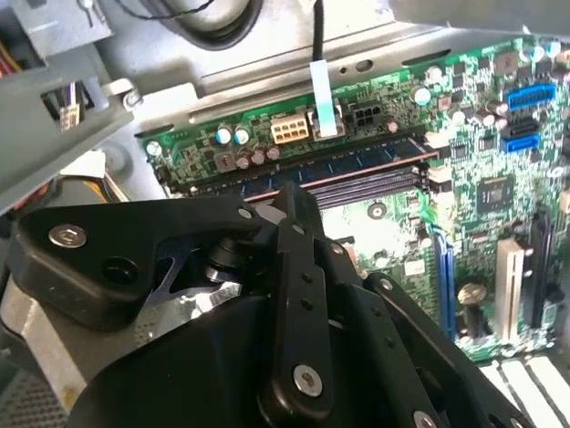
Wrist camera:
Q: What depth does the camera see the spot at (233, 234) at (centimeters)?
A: about 10.5cm
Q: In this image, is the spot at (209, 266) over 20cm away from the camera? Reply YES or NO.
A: NO
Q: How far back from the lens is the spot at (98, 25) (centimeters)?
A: about 13.6cm
